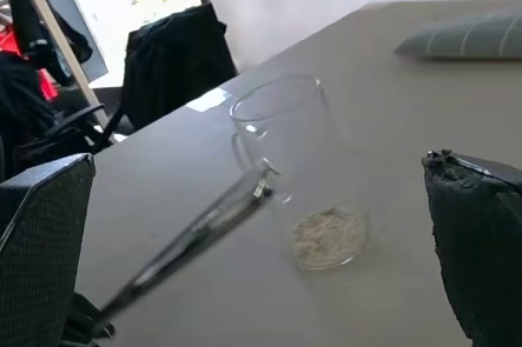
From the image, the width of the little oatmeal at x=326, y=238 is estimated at 4 cm.
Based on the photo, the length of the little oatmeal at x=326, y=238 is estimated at 6 cm.
